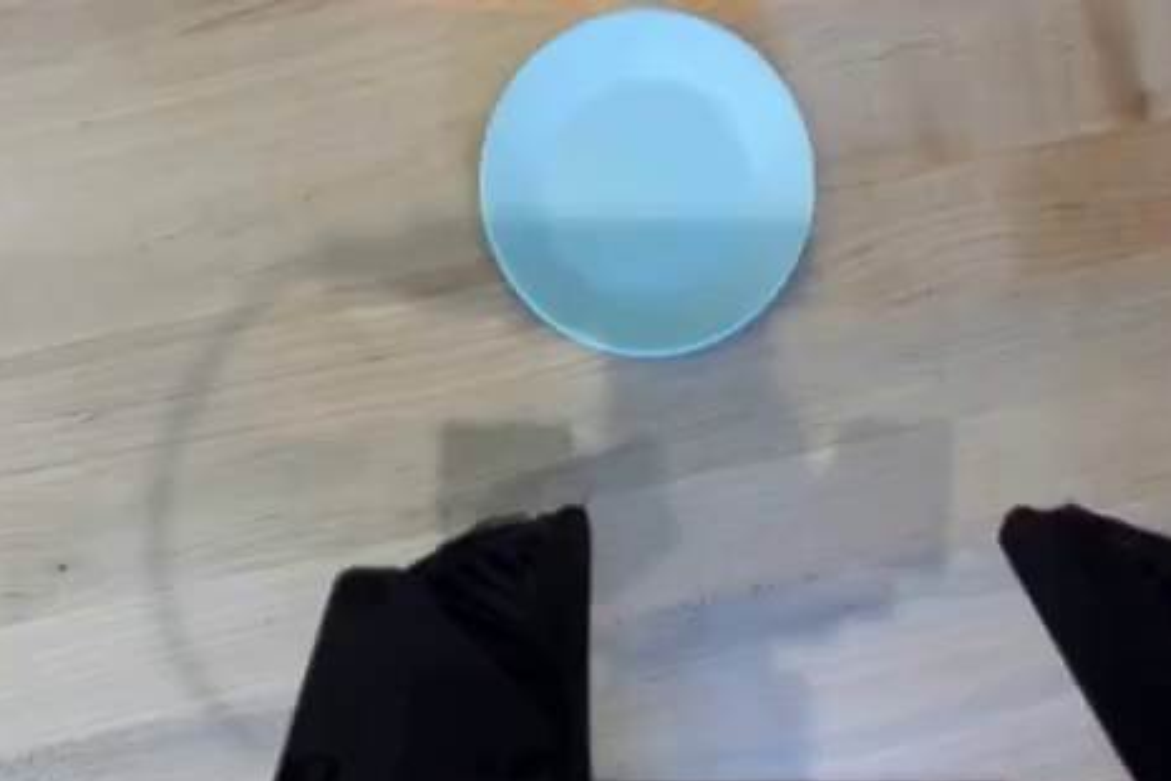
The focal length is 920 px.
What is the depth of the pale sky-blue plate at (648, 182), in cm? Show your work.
True size ≈ 11.5 cm
Edges: (477, 183), (814, 183)
Size in the image = 814 - 477 = 337 px
Depth = focal length × true size / size in the image = 920 × 11.5 / 337 = 31.4 cm
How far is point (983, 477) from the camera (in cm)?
34.3
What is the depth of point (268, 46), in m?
0.307
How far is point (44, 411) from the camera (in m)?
0.319
